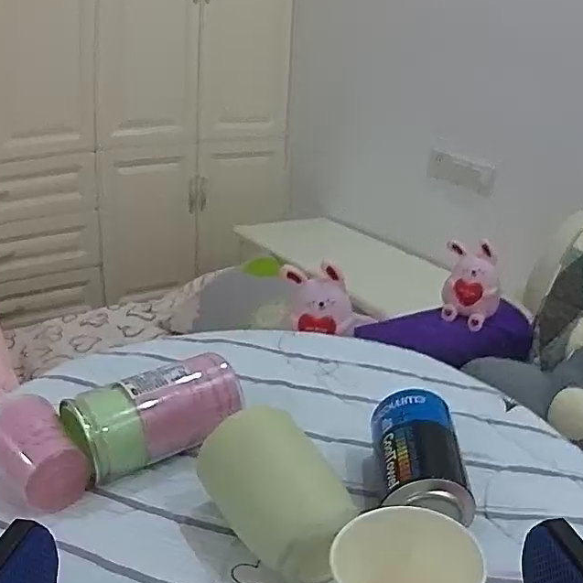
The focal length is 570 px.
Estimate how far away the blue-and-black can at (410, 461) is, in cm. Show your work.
True span ≈ 5.5 cm
Edge pixels: (378, 466), (459, 454)
Apparent span = √((459 - 378)² + (466 - 454)²) = 82 px
Depth = focal length × true span / apparent span = 570 × 5.5 / 82 = 38.2 cm
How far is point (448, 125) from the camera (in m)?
1.463
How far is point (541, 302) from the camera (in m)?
1.066
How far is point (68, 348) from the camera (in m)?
1.429
